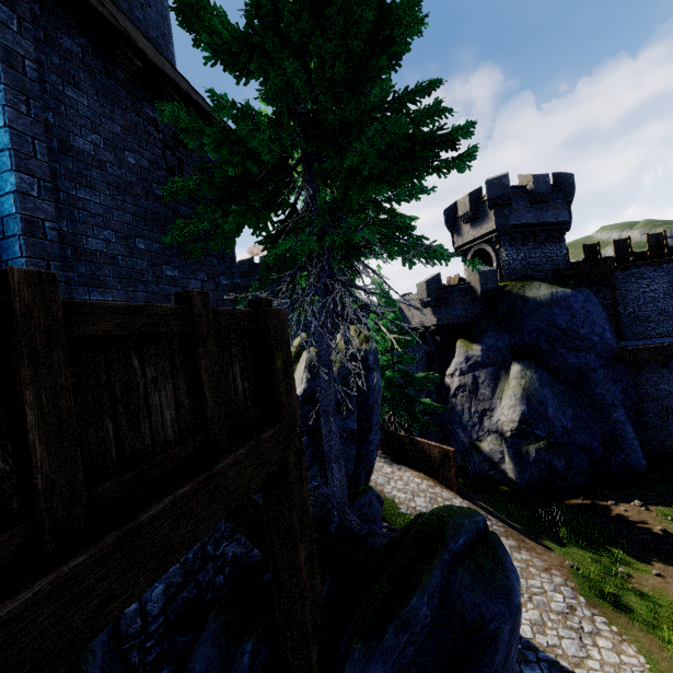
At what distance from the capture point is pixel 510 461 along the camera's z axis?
17.8m

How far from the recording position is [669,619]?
31.5 ft

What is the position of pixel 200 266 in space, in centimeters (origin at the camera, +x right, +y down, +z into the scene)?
(-292, -150, 750)

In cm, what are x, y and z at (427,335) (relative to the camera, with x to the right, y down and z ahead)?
(687, -7, 2651)

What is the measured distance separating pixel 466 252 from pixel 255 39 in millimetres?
25311

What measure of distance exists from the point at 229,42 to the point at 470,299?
66.7ft

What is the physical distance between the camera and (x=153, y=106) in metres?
6.68

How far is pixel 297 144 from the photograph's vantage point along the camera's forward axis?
5713 mm

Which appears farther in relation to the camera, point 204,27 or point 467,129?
point 204,27

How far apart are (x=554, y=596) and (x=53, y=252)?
570 inches

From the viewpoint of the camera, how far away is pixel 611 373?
1877 centimetres

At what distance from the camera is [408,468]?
17.5 meters

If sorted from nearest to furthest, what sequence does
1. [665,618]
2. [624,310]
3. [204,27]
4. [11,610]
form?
[11,610] < [204,27] < [665,618] < [624,310]

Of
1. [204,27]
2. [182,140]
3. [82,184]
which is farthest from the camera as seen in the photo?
[182,140]

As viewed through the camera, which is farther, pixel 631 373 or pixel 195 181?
pixel 631 373

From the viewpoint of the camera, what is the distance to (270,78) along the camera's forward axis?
4928mm

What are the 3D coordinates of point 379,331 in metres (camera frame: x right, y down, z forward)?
(2.61, -0.32, 21.39)

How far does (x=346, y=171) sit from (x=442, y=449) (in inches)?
542

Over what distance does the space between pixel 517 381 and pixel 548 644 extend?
11.8 metres

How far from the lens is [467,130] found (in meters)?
4.78

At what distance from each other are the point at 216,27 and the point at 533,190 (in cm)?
2308

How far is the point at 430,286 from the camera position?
77.6 ft

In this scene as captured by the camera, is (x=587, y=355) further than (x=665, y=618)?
Yes
